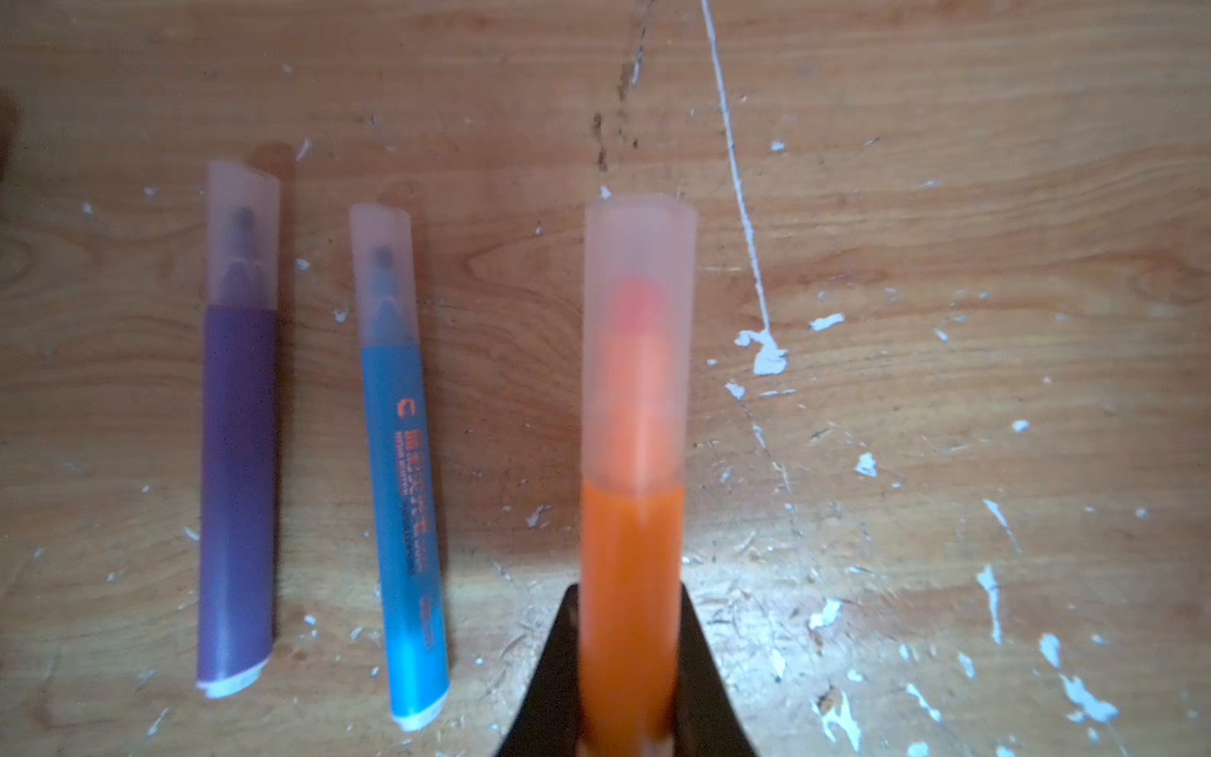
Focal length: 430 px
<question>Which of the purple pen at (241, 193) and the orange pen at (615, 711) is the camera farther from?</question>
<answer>In terms of distance to the camera, between the purple pen at (241, 193) and the orange pen at (615, 711) the larger belongs to the purple pen.</answer>
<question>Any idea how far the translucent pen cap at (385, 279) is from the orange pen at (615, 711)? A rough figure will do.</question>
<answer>The orange pen at (615, 711) lies at a distance from the translucent pen cap at (385, 279) of about 11 cm.</answer>
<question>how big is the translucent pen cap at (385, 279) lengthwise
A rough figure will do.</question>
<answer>Tip to tip, the translucent pen cap at (385, 279) measures about 4 cm.</answer>
